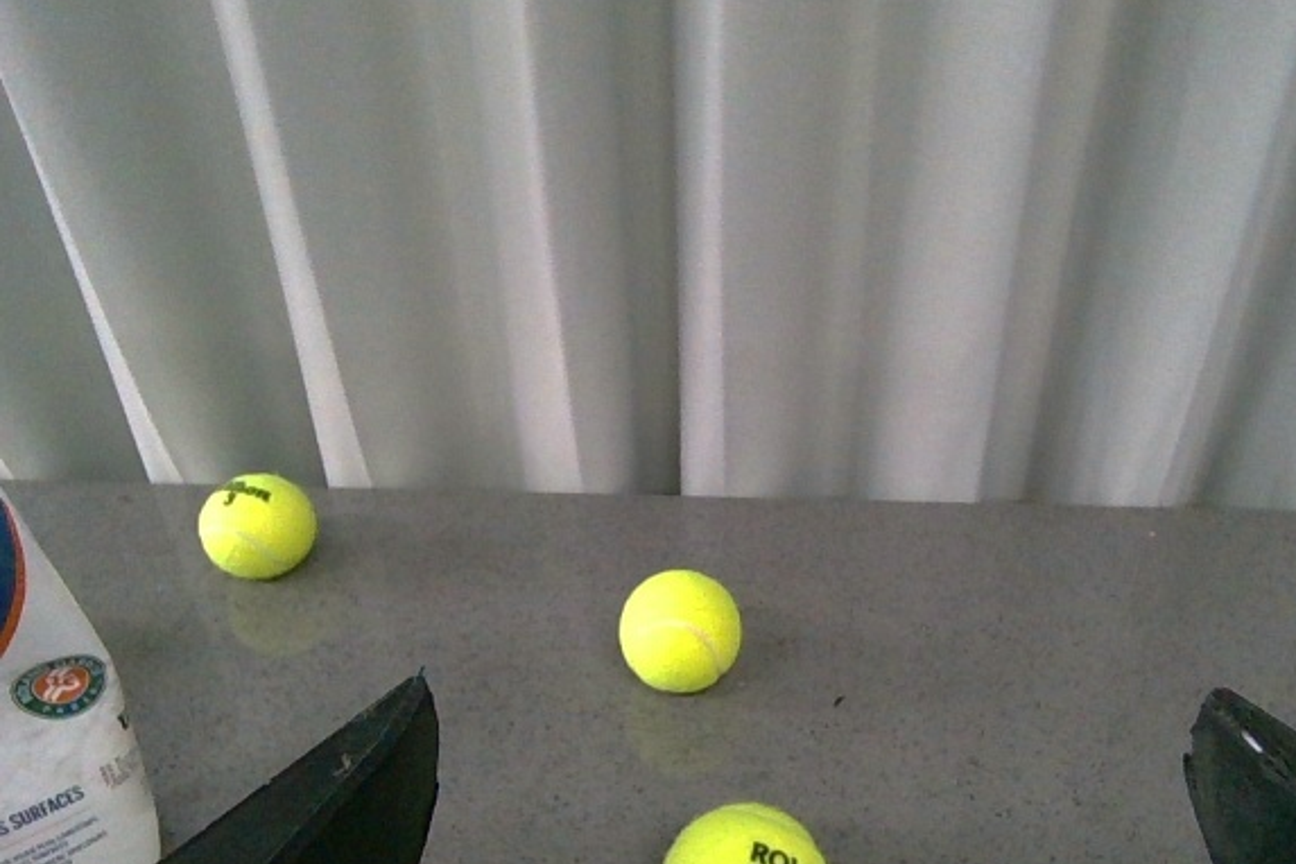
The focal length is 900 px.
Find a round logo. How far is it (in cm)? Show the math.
Pixel: (57, 688)
Edges: (58, 659), (58, 718)
Apparent span = 718 - 659 = 59 px
Real span ~ 2.1 cm
Distance from the camera = focal length * real span / apparent span = 900 * 2.1 / 59 = 32.0 cm
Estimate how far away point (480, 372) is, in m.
0.694
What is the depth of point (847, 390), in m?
0.701
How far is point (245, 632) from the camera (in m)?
0.555
